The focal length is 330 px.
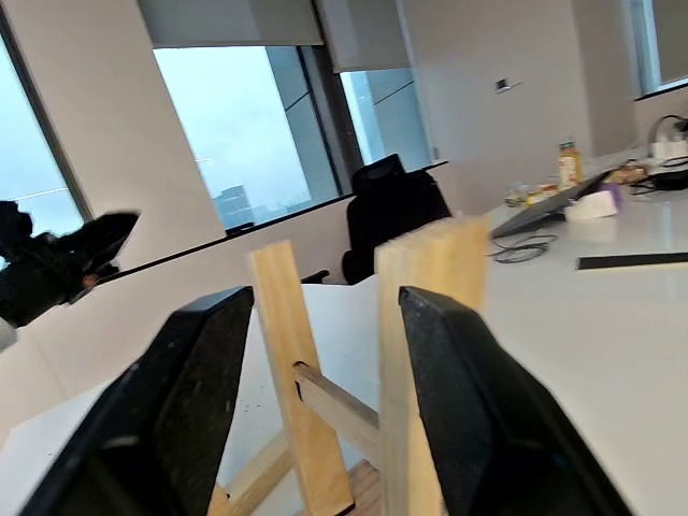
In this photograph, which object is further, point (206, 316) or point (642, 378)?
point (642, 378)

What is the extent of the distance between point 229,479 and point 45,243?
292 mm

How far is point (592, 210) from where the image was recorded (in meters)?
0.756

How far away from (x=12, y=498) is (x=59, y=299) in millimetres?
353

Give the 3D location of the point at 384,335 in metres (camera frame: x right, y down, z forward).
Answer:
(0.017, 0.021, 0.114)

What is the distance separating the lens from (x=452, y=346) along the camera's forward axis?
0.067 m

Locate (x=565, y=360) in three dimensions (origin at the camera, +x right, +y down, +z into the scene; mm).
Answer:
(249, 91, 352)

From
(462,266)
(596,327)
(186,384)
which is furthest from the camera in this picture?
(596,327)

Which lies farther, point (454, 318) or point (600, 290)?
point (600, 290)

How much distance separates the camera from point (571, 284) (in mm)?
508

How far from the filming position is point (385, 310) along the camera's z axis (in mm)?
109

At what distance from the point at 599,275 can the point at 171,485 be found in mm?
627

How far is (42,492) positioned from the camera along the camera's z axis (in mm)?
44

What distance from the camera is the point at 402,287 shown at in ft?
0.328

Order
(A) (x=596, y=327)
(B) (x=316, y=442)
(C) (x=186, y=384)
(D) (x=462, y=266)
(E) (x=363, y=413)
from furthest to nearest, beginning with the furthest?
(A) (x=596, y=327) → (B) (x=316, y=442) → (E) (x=363, y=413) → (D) (x=462, y=266) → (C) (x=186, y=384)

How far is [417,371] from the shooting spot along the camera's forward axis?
9.1 cm

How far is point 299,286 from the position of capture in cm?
24.8

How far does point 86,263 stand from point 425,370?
352 mm

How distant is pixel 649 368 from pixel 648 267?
0.867 feet

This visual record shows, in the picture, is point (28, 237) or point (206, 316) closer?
point (206, 316)

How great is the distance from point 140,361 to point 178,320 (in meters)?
0.011

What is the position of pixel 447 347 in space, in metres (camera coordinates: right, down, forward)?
(0.024, 0.015, 0.069)

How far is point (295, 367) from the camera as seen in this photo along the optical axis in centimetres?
24.1
